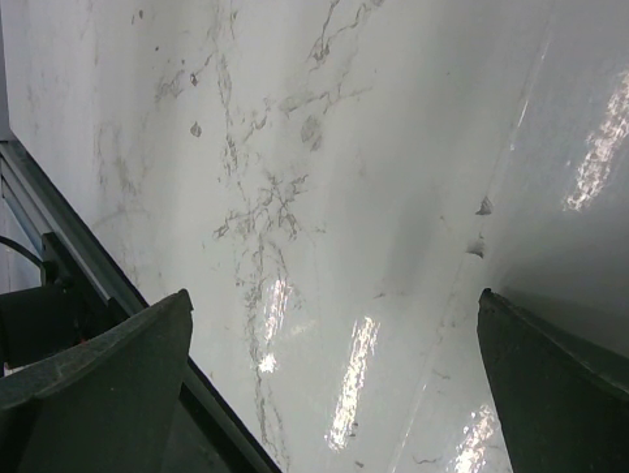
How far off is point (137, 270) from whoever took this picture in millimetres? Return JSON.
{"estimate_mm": 363}
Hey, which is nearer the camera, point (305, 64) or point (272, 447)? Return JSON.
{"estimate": "point (305, 64)"}
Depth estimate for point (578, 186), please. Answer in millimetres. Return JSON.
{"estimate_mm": 125}
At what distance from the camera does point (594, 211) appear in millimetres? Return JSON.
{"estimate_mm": 122}
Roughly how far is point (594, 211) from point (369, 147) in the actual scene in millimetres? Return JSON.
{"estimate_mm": 78}
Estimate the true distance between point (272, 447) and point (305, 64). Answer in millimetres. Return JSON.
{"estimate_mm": 187}
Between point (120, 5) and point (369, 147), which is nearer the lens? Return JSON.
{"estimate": "point (369, 147)"}
